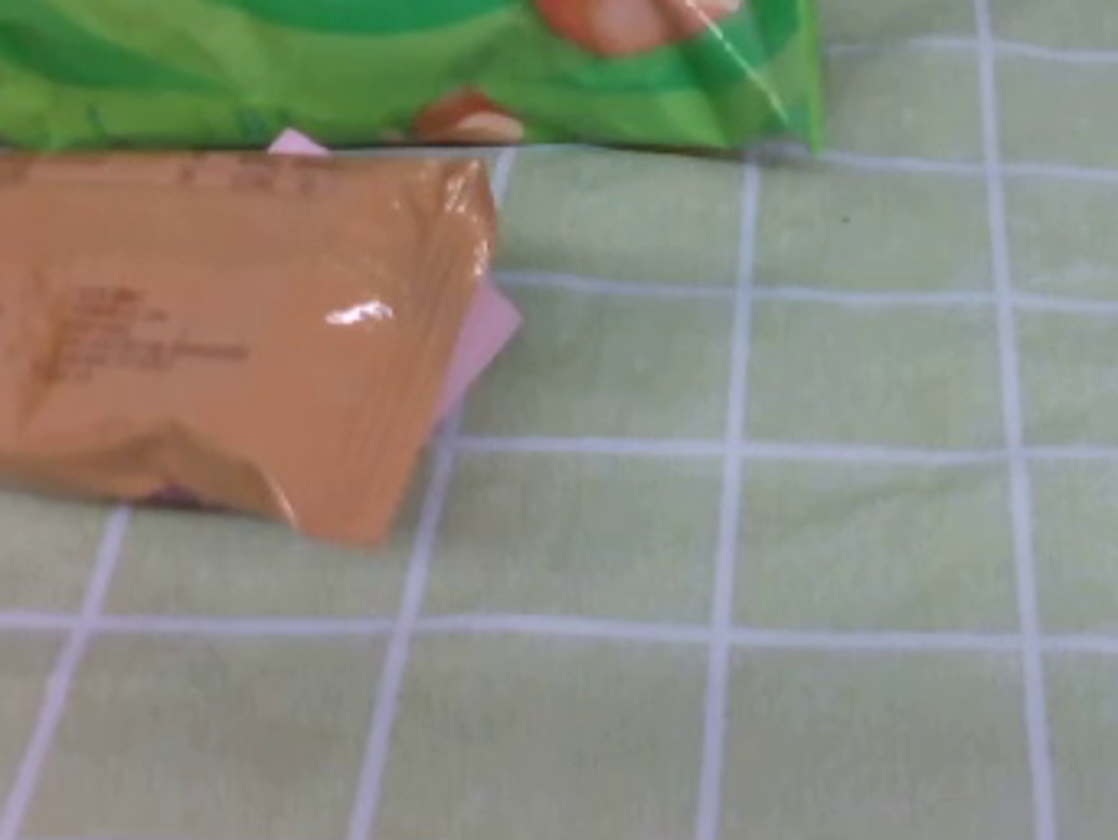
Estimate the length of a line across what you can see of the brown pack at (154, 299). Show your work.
Physical size ≈ 5.4 cm
Edges: (152, 495), (157, 155)
Size in pixels = sqrt((157 - 152)^2 + (495 - 155)^2) = 340 px
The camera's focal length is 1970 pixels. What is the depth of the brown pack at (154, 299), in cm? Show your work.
Distance = focal length * physical size / size in pixels = 1970 * 5.4 / 340 = 31.3 cm
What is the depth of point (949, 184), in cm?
39.1
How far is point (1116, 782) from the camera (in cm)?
28.8
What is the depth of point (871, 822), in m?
0.282
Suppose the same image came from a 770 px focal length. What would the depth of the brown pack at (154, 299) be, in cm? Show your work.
Distance = focal length * physical size / size in pixels = 770 * 5.4 / 340 = 12.2 cm
